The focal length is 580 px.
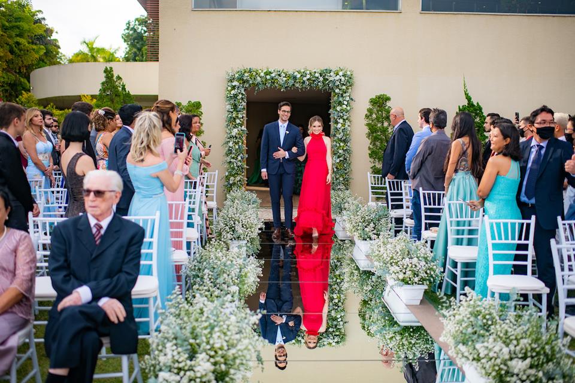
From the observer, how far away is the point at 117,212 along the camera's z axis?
580 centimetres

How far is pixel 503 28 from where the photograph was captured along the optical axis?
13336 mm

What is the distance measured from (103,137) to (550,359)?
6195mm

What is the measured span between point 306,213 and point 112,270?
21.3 ft

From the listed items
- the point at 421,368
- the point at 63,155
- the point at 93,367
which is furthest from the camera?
the point at 63,155

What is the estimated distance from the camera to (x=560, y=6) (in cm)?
1350

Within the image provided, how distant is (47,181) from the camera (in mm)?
8219

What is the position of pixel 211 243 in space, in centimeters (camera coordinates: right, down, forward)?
(-78, 54, 597)

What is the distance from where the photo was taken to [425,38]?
13289 mm

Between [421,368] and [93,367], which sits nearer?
[93,367]

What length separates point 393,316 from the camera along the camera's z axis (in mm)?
5555

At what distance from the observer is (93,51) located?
38.8 m

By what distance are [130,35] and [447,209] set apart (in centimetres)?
4507

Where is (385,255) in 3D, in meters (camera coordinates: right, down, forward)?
(0.96, 0.63, 5.69)

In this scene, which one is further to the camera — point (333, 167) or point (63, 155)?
point (333, 167)

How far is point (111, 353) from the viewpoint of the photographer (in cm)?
446

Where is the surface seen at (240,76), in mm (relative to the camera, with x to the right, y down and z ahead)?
(-1061, -2588, 13055)

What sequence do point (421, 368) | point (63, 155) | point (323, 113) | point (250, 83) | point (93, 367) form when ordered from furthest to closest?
point (323, 113), point (250, 83), point (63, 155), point (421, 368), point (93, 367)

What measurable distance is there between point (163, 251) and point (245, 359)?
1.91 m

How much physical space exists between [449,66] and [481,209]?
27.6 feet

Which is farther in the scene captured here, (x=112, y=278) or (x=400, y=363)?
(x=400, y=363)

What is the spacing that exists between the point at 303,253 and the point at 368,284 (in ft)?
6.12

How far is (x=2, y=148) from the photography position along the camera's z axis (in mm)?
4891
